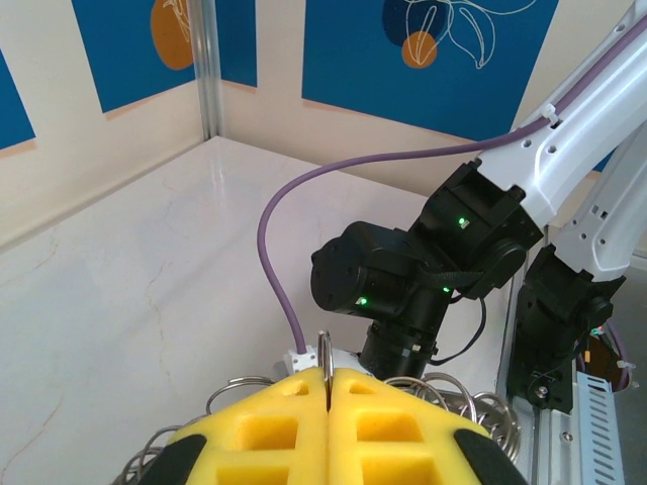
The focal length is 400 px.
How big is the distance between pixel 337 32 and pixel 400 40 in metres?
0.12

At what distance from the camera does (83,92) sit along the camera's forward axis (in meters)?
0.67

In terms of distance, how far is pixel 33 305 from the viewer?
1.693 ft

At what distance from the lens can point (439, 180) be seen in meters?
0.80

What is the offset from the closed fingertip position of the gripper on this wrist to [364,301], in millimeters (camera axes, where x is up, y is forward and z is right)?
(-9, 202, 28)

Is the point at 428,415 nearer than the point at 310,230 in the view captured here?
Yes

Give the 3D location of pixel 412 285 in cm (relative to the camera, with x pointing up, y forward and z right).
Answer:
(-3.4, 31.0, 6.9)

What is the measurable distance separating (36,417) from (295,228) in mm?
430

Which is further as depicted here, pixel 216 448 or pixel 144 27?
pixel 144 27

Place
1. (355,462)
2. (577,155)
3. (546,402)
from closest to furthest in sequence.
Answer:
(355,462), (577,155), (546,402)

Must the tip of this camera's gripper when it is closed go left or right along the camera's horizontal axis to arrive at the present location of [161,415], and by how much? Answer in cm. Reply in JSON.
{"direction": "left", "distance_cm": 17.3}

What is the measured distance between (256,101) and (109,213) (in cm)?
41.0

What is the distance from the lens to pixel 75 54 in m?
0.63

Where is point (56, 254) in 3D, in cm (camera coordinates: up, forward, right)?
(-1.9, 59.6, -40.6)

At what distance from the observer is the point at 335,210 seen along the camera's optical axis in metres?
0.74

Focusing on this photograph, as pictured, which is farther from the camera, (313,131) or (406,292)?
(313,131)

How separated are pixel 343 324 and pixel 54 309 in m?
0.38

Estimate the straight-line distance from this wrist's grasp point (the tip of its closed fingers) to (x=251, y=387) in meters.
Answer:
0.39

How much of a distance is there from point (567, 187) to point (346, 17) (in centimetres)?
57.4

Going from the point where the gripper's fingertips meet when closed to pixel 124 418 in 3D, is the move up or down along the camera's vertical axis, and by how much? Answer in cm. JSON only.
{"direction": "down", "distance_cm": 15.0}

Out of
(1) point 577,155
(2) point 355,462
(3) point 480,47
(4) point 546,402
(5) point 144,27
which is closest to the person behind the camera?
(2) point 355,462

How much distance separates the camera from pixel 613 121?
0.936 ft

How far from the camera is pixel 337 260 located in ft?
1.00

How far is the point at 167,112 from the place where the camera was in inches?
33.61

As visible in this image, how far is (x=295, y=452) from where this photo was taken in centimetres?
6.1

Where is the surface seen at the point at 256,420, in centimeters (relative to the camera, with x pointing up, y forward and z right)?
(-3.2, 7.2, -1.2)

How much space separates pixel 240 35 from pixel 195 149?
26.1cm
